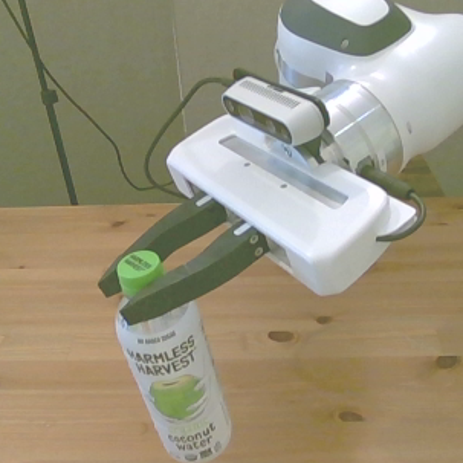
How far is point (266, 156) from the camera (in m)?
0.45
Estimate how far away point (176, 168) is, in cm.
47.4
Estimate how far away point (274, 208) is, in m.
0.39
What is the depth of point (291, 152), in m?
0.43
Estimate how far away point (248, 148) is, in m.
0.46
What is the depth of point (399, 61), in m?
0.44
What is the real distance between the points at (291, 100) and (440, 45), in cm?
11.8
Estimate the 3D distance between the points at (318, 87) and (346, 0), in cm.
6.9
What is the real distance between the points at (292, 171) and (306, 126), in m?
0.03
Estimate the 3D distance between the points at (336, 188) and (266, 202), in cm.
4.7
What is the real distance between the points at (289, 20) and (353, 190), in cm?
17.0
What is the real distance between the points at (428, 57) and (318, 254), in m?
0.19
